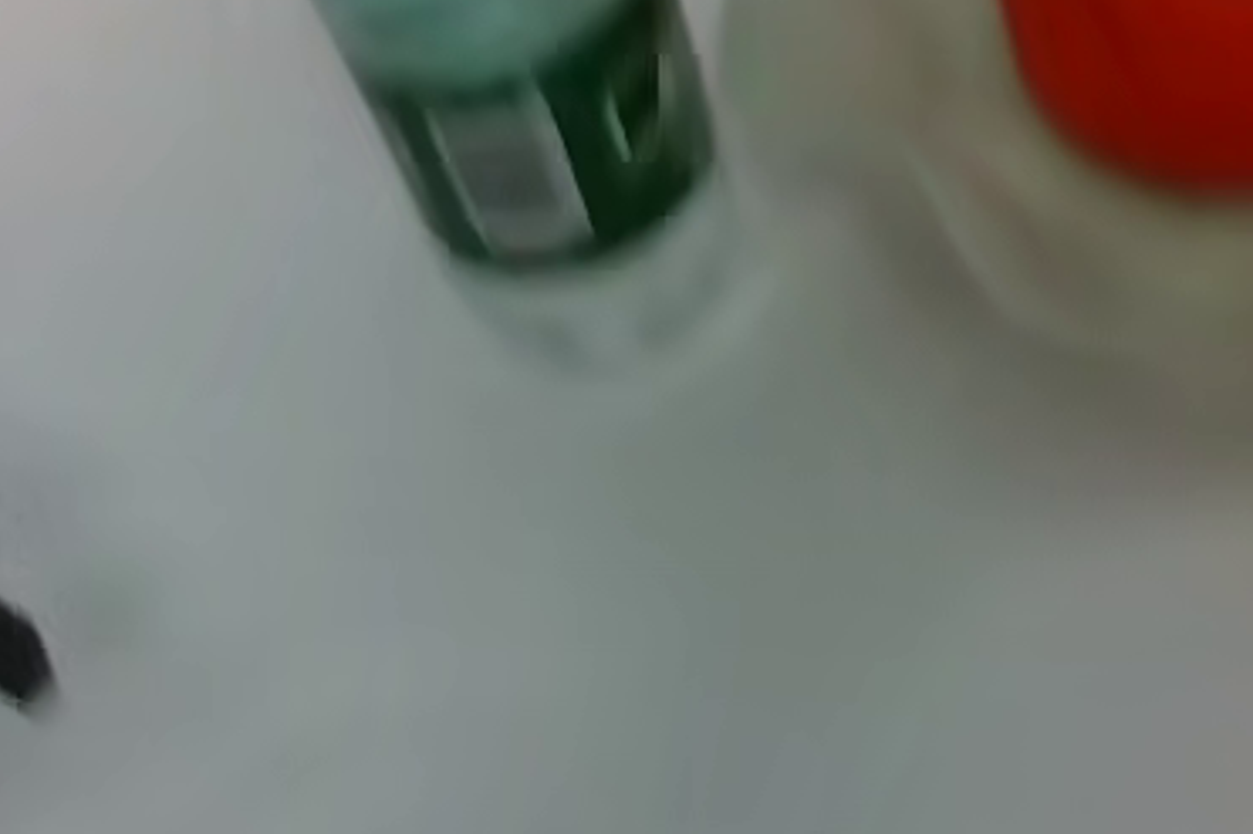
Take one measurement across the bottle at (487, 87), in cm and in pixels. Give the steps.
Actual span ≈ 5.5 cm
Edges: (374, 117), (691, 34)
Span in pixels = √((691 - 374)² + (117 - 34)²) = 328 px
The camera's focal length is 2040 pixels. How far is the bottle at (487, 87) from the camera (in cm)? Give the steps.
Distance = focal length × actual span / span in pixels = 2040 × 5.5 / 328 = 34.2 cm
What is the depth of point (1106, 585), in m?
0.336
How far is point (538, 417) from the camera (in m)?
0.378
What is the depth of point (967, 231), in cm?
37.5
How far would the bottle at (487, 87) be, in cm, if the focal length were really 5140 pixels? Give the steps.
Distance = focal length × actual span / span in pixels = 5140 × 5.5 / 328 = 86.2 cm
